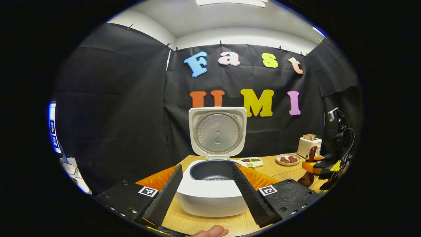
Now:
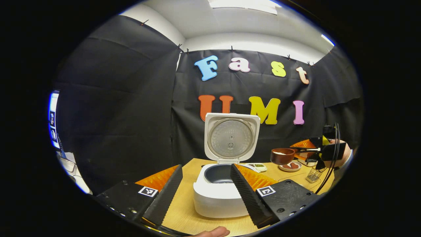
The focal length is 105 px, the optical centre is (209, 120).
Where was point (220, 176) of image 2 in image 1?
[210, 173]
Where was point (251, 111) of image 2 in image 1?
[244, 103]
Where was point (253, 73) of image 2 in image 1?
[244, 66]
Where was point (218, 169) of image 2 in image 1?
[206, 165]
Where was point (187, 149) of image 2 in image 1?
[182, 147]
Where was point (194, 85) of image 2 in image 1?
[185, 82]
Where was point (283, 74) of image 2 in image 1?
[275, 65]
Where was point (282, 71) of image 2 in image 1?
[274, 62]
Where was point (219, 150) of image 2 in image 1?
[207, 145]
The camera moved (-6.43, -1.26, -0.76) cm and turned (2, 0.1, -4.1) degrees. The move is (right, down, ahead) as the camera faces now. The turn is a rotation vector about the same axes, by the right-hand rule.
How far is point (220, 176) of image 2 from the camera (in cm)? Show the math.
In image 1: (210, 173)
Lens distortion: too large to triangulate
Depth by eye ≈ 43.2 cm
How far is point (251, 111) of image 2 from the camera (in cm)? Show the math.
In image 1: (244, 103)
Lens distortion: small
Corrected for the turn = (244, 103) rotated by (-2, -0.1, 4.1) degrees = (245, 109)
Parallax in x = 245 - 251 = -6 px, too small to triangulate
Depth by eye ≈ 90.4 cm
